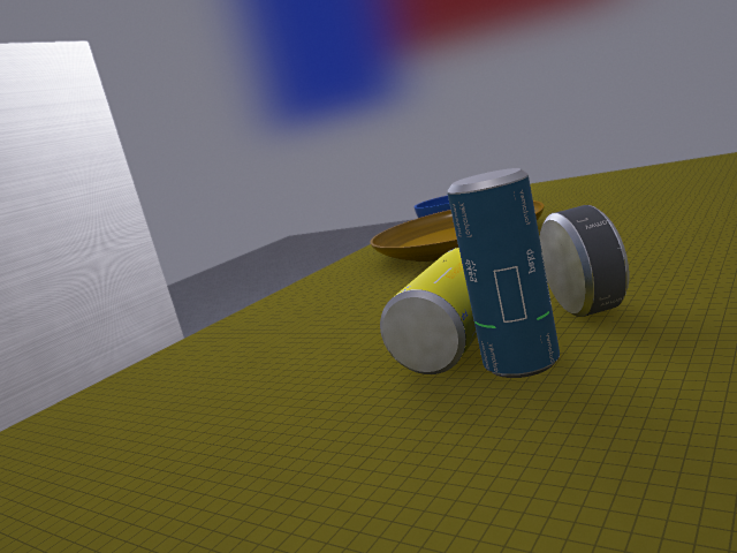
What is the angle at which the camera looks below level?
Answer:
13°
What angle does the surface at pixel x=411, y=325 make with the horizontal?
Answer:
90°
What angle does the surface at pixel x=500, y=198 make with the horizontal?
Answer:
90°
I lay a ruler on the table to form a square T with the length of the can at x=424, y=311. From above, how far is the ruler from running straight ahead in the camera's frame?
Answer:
63°
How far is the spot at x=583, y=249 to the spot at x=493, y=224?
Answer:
10 centimetres
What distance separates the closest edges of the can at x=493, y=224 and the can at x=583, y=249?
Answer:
4 centimetres
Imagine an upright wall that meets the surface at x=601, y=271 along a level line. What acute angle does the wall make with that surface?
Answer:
2°
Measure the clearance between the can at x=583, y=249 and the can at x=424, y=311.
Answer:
3 centimetres
